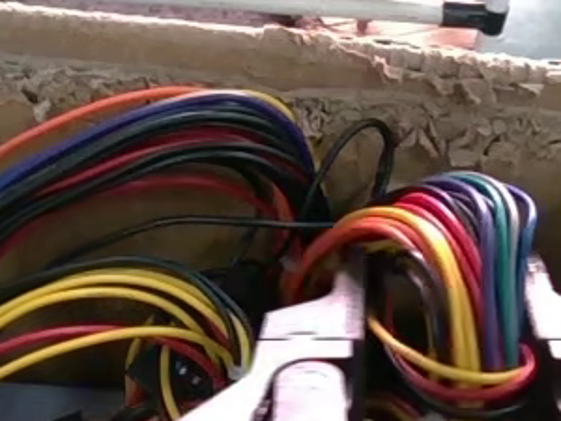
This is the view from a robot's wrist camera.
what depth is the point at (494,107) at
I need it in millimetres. Roughly 174 millimetres from the viewpoint.
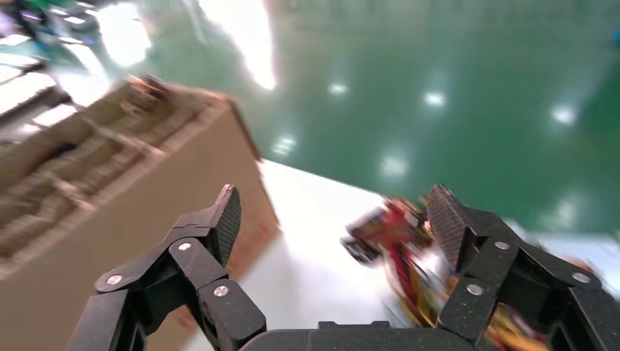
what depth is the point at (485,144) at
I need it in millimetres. Roughly 1090 millimetres from the viewpoint.
